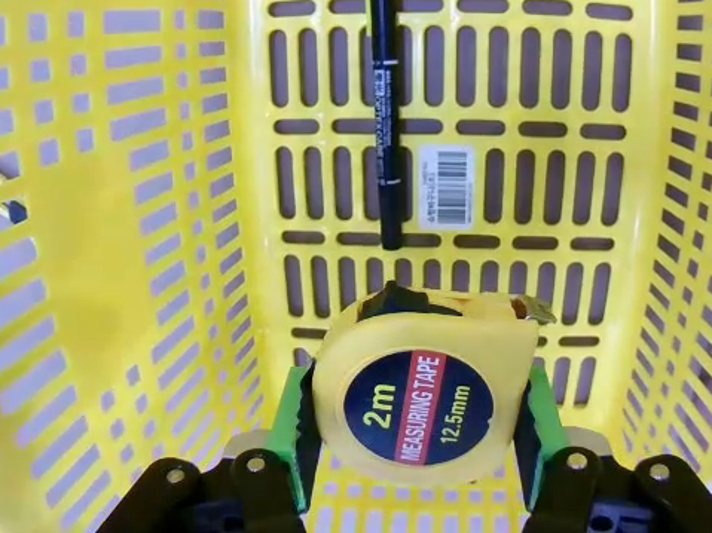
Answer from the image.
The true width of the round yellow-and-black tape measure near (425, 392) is 1.9 inches.
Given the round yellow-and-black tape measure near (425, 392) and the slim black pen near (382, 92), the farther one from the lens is the slim black pen.
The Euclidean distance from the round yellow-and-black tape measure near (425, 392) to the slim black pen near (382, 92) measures 5.3 inches.
